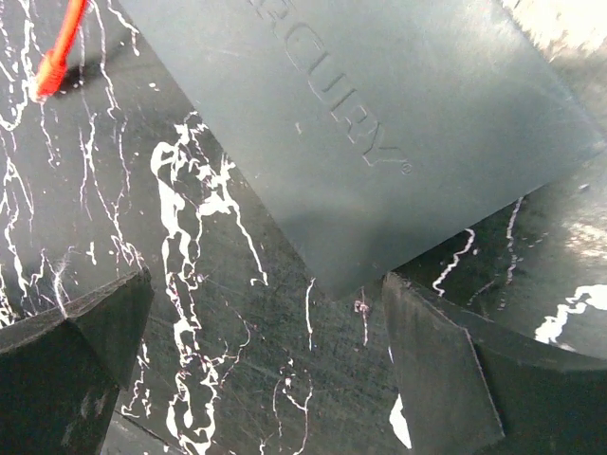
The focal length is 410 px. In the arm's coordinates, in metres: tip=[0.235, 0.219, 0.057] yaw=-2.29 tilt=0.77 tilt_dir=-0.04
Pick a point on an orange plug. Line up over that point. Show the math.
Orange plug: at (51, 73)
Going straight down, the gripper lands at: (316, 246)
Gap right in the image: about -0.147 m
Gap up in the image: about 0.076 m
Image right, in the arm's axes = (cos(yaw), sin(yaw)) = (cos(-2.29), sin(-2.29)) = (-0.659, -0.752)
Image up, in the arm's axes = (-sin(yaw), cos(yaw)) = (0.752, -0.659)
Move = gap right * image right + gap up * image up = -0.147 * (-0.659, -0.752) + 0.076 * (0.752, -0.659) = (0.154, 0.060) m
Goal = tip + move = (0.235, 0.219) + (0.154, 0.060) = (0.389, 0.279) m
Length of the move = sqrt(0.154^2 + 0.060^2) = 0.165 m
Lined up before moving (within 0.02 m)? 0.165 >= 0.02, so no
